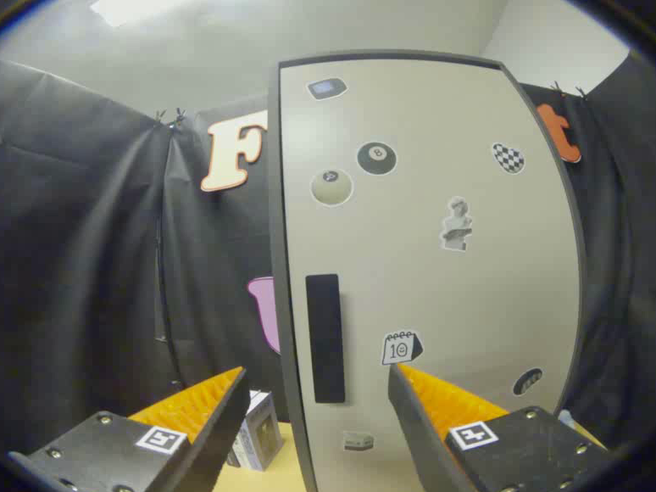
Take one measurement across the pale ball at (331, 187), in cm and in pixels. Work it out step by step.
Actual size ≈ 4.6 cm
Opposite edges: (311, 187), (353, 187)
Size in the image = 353 − 311 = 42 px
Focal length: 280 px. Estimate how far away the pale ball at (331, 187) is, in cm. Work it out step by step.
Distance = focal length × actual size ÷ size in the image = 280 × 4.6 ÷ 42 = 30.7 cm
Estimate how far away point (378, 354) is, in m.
0.269
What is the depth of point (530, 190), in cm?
25.5
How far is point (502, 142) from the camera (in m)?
0.265
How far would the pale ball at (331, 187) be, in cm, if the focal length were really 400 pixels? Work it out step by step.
Distance = focal length × actual size ÷ size in the image = 400 × 4.6 ÷ 42 = 43.8 cm
